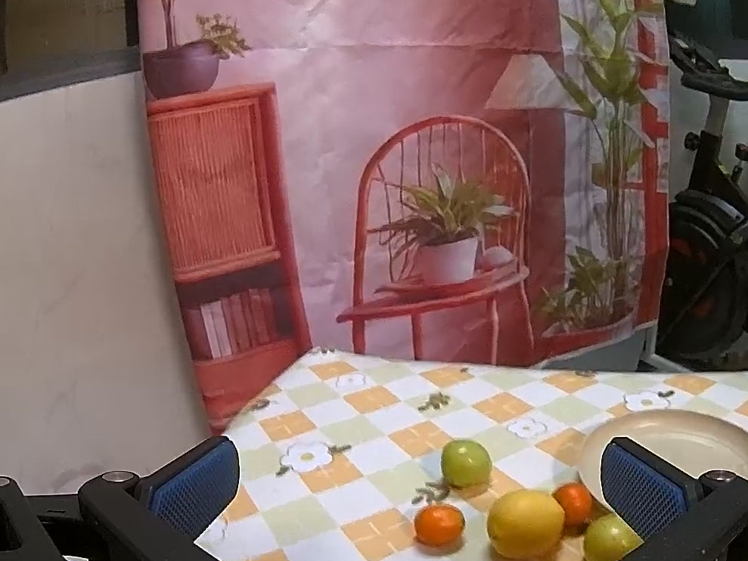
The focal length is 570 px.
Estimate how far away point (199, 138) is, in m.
0.835
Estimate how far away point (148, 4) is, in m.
0.727
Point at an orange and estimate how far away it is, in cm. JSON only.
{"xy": [439, 523], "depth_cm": 43.5}
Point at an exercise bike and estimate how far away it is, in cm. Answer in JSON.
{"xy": [733, 280], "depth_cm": 139.4}
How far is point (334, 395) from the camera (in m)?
0.701
